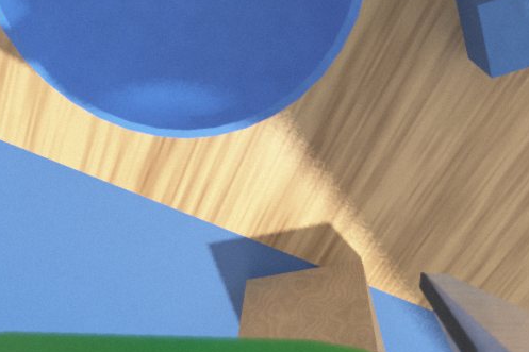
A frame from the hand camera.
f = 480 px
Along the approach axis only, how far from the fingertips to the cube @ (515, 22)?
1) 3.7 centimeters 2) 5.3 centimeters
1)
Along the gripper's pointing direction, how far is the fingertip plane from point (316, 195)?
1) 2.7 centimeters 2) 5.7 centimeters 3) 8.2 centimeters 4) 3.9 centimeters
3)
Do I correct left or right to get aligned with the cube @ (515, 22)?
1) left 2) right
2)
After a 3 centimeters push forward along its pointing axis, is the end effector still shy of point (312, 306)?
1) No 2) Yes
2)
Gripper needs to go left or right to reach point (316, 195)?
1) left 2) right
2)
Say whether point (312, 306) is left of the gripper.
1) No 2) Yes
1)
